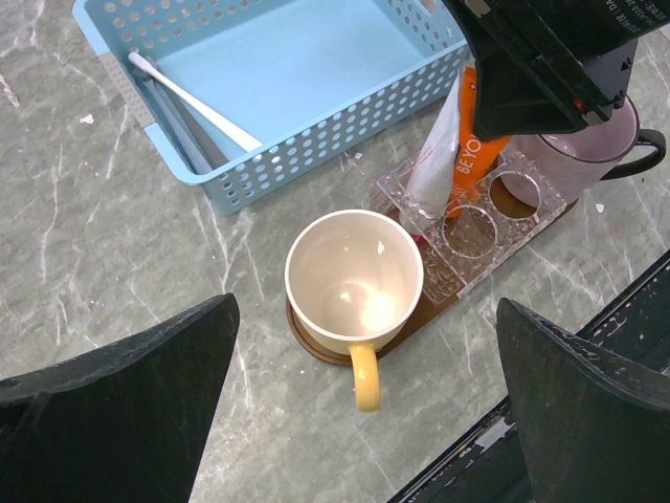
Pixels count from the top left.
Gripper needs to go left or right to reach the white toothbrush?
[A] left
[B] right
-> A
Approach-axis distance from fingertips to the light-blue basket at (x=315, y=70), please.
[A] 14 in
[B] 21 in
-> A
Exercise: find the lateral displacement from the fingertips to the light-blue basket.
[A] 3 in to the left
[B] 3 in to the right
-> A
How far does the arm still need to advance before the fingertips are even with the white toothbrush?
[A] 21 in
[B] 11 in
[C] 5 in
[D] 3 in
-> B
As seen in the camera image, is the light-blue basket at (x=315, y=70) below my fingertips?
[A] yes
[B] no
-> B
